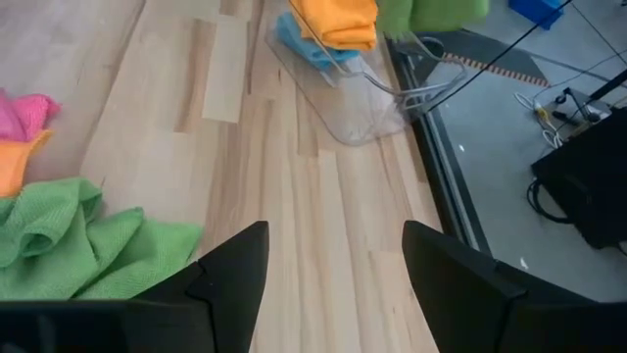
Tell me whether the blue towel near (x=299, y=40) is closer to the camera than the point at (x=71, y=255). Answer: nope
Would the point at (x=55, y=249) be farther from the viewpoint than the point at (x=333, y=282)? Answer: nope
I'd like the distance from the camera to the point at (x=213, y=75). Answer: roughly 393 millimetres
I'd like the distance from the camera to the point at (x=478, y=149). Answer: roughly 1921 millimetres
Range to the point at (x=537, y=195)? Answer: roughly 1830 millimetres
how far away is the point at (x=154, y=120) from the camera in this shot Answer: roughly 331 millimetres
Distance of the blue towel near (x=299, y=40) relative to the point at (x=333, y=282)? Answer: roughly 324 millimetres
